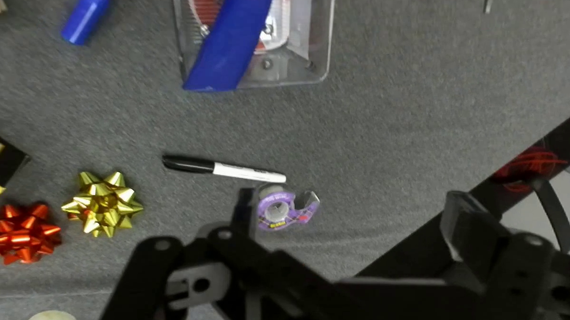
- Estimate how far from the lens the black cap at (189,164) is.
- 36.5 cm
- How far away does the purple tape dispenser at (276,211) sit from the point where this was shot?
- 43.3 cm
- How much distance separates the camera from the surface at (106,126)?
- 32.6 cm
- Roughly how far is the black cap at (189,164) from the surface at (257,108) in the actual scene?
- 9.3 cm
- What's the camera's distance to the surface at (398,287)?
- 9.4 cm
